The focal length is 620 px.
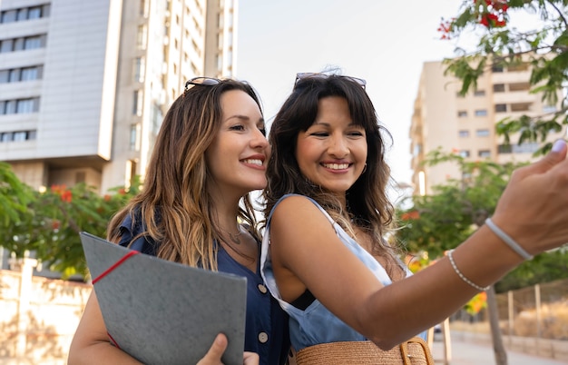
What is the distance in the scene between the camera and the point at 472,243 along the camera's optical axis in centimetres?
115

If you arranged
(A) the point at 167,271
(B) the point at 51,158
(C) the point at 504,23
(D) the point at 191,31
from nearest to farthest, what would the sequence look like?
1. (A) the point at 167,271
2. (C) the point at 504,23
3. (B) the point at 51,158
4. (D) the point at 191,31

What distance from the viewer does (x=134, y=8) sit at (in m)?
33.4

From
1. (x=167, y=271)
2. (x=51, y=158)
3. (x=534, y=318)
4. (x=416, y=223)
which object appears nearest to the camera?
(x=167, y=271)

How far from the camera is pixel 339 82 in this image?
7.13 feet

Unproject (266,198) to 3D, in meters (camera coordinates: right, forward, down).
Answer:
(-0.07, 2.34, 0.06)

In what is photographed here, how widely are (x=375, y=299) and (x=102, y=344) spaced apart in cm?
85

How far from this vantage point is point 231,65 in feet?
151

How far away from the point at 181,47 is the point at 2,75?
10.0 meters

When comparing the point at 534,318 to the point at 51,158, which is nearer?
the point at 534,318

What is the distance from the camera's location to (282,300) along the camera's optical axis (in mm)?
1892

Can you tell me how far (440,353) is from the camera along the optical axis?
66.0ft

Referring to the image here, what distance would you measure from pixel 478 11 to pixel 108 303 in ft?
12.3

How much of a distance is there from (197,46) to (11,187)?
113 ft

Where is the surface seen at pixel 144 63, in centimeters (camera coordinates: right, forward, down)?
(-730, 3272, -625)

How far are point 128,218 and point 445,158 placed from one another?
1252cm

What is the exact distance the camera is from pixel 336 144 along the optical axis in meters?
2.07

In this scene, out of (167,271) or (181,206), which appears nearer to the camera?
(167,271)

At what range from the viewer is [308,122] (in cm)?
214

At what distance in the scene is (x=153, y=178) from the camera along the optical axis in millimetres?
2260

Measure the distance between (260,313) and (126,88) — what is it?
32.3 meters

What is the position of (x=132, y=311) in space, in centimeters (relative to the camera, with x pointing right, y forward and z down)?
(-33, 134, 28)

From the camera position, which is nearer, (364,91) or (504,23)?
(364,91)
